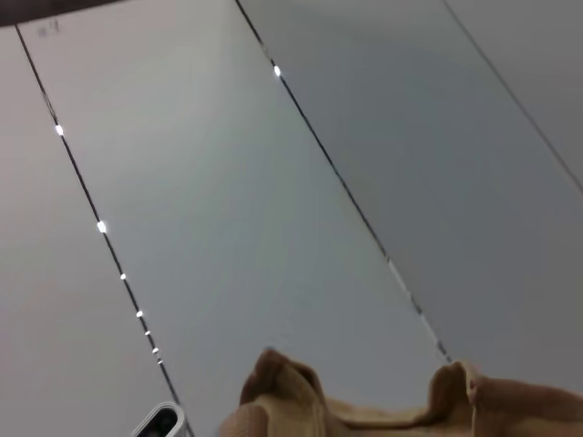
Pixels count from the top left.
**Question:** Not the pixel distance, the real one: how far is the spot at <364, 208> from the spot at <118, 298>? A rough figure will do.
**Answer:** 0.40 metres

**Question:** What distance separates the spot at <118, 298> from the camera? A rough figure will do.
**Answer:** 0.79 metres

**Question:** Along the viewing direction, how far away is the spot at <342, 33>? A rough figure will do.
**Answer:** 0.81 metres

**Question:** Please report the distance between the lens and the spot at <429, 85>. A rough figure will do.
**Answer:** 0.68 metres

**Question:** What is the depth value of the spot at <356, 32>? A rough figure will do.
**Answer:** 0.78 metres

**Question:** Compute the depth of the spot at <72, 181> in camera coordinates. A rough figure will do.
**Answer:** 0.86 metres

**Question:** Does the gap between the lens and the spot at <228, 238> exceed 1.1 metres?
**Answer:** no

